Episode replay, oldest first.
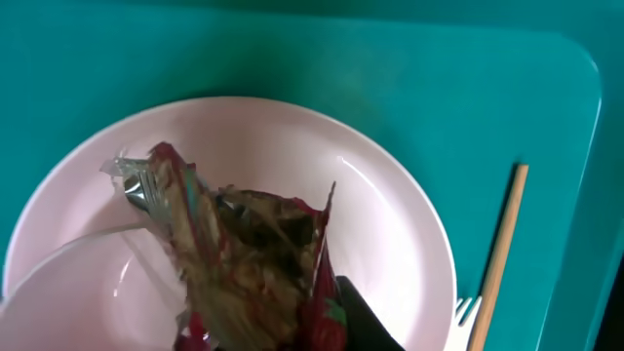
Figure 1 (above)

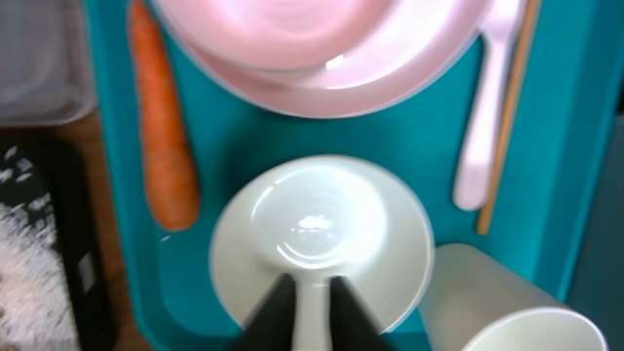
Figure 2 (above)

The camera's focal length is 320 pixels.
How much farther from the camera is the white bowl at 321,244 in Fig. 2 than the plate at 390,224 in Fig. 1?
5.8 cm.

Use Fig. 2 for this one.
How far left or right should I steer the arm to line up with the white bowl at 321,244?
Right by 0.6 cm.

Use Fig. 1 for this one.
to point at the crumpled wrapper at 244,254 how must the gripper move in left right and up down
Left by 1.5 cm / up by 2.2 cm.

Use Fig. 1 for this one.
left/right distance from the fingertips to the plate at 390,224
Right by 3.4 cm.

